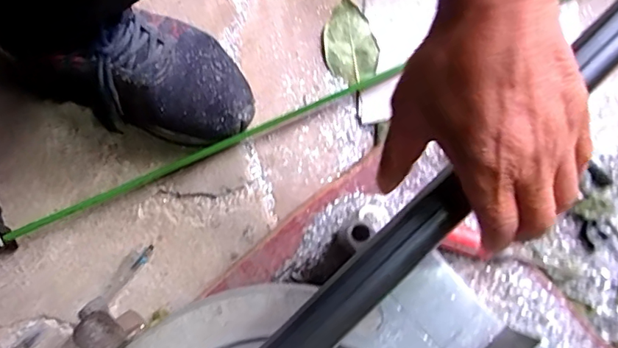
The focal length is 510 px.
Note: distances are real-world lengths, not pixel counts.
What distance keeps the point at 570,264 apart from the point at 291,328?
306mm

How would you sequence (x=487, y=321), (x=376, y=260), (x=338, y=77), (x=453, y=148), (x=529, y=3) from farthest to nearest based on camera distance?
(x=338, y=77), (x=487, y=321), (x=376, y=260), (x=453, y=148), (x=529, y=3)

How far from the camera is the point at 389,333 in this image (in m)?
0.398

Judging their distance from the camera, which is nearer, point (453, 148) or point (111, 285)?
point (453, 148)

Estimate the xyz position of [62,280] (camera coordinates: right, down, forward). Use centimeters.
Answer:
(-24.7, 10.7, 50.9)

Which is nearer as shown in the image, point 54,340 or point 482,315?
point 482,315

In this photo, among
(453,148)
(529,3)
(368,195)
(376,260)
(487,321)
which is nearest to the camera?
(529,3)

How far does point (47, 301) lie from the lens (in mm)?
505

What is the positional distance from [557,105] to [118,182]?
1.368 ft

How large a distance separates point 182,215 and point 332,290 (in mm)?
216

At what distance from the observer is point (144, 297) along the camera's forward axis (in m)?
0.500

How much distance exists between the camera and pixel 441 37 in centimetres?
27.7

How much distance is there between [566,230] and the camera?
0.511 metres

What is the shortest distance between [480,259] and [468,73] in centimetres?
26.5

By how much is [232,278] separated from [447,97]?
27.6 centimetres

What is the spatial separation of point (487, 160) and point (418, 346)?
0.190 metres

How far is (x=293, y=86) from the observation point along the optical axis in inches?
21.51

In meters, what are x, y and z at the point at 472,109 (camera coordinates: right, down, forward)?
(0.088, -0.034, 0.272)

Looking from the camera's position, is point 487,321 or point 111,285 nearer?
point 487,321

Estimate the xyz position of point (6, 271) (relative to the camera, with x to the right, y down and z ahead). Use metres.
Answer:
(-0.301, 0.098, 0.509)

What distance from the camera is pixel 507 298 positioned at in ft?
1.573

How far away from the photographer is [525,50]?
263mm

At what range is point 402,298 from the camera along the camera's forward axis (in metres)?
0.408
